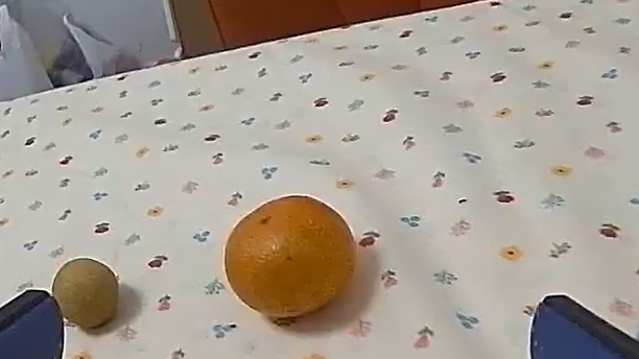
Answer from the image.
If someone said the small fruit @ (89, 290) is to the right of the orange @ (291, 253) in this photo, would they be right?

no

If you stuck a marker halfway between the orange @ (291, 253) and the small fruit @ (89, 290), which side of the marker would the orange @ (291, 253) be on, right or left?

right

